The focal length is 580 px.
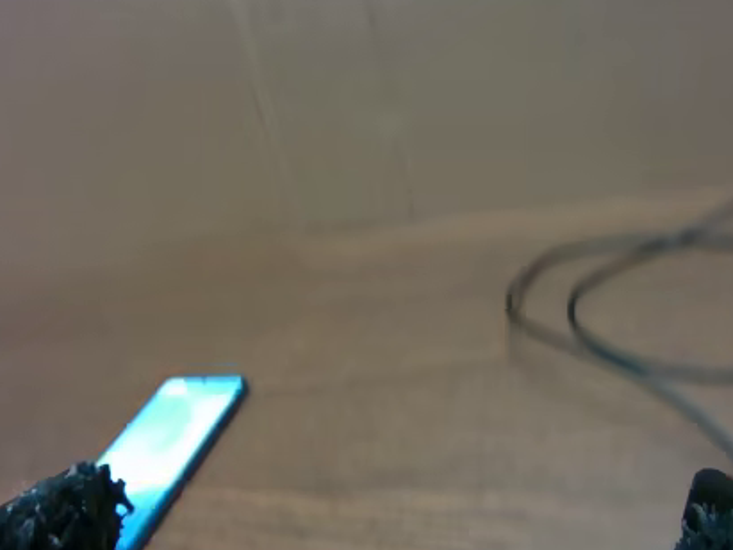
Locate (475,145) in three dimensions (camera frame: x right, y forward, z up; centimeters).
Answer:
(11.2, 58.5, 13.1)

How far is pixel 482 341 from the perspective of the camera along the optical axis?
410 millimetres

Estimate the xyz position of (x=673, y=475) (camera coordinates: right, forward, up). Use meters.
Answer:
(0.151, 0.272, -0.099)

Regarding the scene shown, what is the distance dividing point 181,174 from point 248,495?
0.464 meters

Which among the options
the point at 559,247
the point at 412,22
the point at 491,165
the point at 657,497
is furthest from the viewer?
the point at 491,165

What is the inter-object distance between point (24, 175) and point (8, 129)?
0.059m

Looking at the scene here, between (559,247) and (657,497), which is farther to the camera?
(559,247)

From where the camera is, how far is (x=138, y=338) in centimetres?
55.6

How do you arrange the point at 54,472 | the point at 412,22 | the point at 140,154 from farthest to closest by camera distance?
the point at 140,154
the point at 412,22
the point at 54,472

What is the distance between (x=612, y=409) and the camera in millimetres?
320

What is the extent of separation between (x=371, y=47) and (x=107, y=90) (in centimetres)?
31.6

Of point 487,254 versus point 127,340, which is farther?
point 127,340

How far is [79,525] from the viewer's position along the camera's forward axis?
86 mm

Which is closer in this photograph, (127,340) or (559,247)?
(559,247)

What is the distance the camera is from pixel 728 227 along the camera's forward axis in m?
0.456

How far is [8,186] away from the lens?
2.580 ft

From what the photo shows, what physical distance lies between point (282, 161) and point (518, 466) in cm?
45.5

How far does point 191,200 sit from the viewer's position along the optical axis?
2.348 ft

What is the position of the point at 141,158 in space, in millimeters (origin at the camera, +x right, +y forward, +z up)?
(-265, 707, 138)

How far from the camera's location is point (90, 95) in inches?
27.07

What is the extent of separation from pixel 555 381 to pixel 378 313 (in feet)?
0.564

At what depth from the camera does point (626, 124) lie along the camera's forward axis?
0.534m

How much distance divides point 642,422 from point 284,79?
479mm
